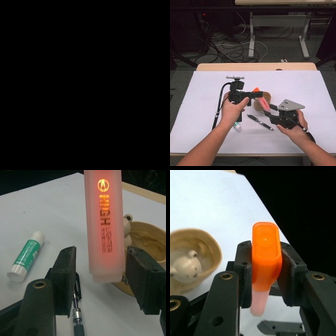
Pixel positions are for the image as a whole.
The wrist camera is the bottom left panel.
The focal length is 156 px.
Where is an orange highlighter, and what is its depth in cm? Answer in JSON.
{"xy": [105, 225], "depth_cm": 10.1}
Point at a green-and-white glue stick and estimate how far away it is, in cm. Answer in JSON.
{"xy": [27, 256], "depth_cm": 24.2}
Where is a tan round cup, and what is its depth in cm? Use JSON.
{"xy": [165, 241], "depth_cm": 19.7}
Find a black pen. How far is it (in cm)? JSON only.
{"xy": [76, 309], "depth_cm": 19.2}
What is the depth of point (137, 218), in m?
0.36
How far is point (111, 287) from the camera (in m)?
0.23
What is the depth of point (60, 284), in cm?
7.3
